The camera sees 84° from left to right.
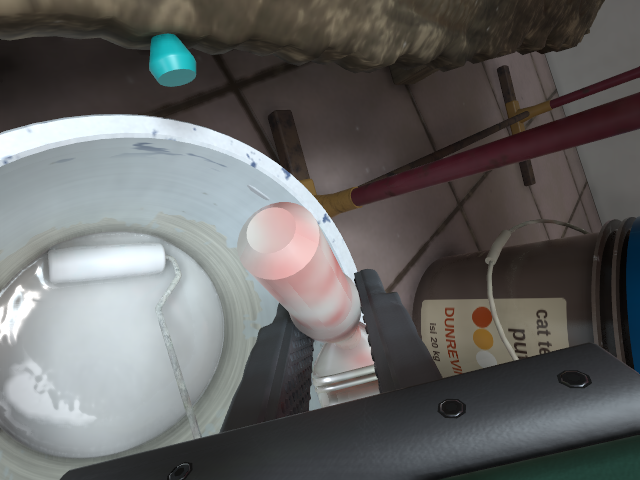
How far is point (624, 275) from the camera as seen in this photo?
1.443 feet

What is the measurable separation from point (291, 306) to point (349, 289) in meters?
0.03

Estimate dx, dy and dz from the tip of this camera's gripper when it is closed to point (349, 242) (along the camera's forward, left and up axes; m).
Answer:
(0.419, -0.043, 0.027)

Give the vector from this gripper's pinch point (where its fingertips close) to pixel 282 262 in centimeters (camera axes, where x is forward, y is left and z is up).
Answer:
(-10.1, 1.6, 2.6)

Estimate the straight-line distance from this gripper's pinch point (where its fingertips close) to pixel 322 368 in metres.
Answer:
0.04

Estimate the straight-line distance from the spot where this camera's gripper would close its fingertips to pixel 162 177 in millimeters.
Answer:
169

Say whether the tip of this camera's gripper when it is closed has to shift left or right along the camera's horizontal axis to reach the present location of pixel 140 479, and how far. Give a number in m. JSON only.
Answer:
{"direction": "left", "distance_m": 0.041}

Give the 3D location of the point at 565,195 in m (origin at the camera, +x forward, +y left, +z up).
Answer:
(1.298, -0.891, 0.161)

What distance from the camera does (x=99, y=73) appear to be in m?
0.40

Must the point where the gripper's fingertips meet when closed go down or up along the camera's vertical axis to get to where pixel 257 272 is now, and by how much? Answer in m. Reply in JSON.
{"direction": "up", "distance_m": 0.024}

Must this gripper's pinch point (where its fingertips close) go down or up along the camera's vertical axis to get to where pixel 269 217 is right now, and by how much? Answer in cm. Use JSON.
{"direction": "up", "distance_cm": 3.7}

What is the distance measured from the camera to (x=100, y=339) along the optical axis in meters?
0.35

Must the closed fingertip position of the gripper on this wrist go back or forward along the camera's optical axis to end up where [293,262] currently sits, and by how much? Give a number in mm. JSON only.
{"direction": "back", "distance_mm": 101}

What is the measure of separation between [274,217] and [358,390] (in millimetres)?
147

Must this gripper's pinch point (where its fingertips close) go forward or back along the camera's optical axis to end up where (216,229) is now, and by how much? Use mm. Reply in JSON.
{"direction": "forward", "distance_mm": 166}

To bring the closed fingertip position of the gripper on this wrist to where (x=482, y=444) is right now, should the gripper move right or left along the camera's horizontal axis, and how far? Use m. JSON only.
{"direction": "right", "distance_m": 0.017}

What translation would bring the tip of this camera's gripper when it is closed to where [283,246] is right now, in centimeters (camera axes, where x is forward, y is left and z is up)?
(-10.2, 1.5, 3.0)

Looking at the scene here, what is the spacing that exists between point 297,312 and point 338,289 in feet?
0.05

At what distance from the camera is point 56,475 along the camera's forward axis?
29.8 cm

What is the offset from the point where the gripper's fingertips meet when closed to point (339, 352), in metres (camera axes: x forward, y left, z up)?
(0.013, -0.004, -0.031)
